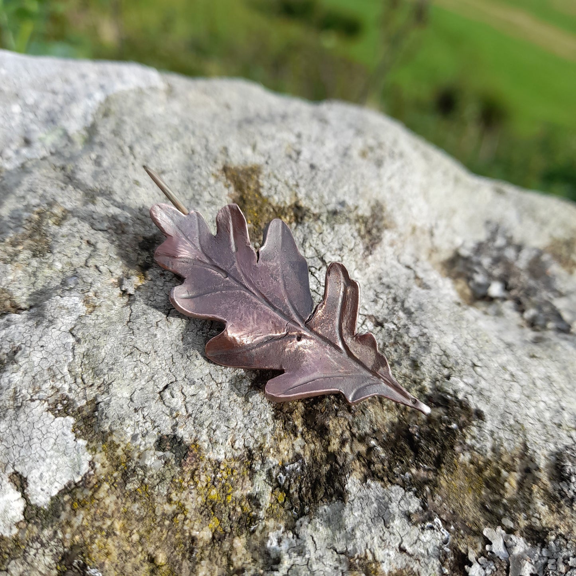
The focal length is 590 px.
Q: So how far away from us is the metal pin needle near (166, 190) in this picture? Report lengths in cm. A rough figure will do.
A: 11 cm
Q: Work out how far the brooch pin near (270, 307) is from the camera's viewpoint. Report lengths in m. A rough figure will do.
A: 0.10 m
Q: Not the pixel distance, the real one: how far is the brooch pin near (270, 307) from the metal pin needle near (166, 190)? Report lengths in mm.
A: 29 mm
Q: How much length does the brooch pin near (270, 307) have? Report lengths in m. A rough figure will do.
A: 0.06 m
